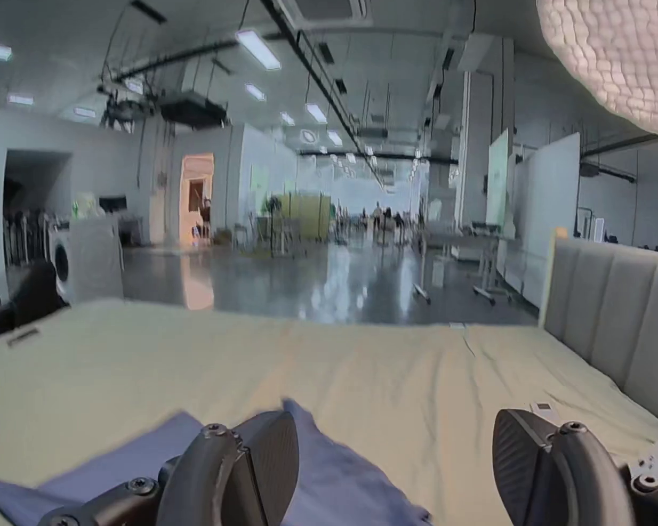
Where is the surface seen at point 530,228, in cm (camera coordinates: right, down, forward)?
(229.3, -43.6, 293.9)

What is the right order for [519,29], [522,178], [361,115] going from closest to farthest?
1. [522,178]
2. [519,29]
3. [361,115]

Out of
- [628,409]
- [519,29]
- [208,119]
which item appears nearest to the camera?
[628,409]

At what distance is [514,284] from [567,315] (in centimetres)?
307.6

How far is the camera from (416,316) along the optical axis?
260.0cm

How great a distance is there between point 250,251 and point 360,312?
13.332ft

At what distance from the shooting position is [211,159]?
7.156m

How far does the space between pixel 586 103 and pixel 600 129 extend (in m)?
0.872

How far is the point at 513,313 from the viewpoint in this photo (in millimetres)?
2610

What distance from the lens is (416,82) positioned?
256.81 inches

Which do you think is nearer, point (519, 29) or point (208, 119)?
point (519, 29)

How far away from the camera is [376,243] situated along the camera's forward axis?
6.866 metres

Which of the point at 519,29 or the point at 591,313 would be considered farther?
the point at 519,29

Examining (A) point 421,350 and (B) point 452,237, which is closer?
(A) point 421,350

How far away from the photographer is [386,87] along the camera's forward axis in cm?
691.8

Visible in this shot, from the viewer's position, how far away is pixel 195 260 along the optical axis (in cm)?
527.3

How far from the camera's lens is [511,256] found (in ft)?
11.749

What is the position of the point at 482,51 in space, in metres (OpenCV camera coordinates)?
(1.993, -3.130, 3.303)

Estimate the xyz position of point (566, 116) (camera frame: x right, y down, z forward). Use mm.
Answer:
(5617, -3867, 5368)

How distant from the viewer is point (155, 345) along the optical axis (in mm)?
809

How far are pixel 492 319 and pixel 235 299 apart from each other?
8.502 feet

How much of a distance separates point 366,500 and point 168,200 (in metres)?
8.525

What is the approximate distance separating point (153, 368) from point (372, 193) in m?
6.981
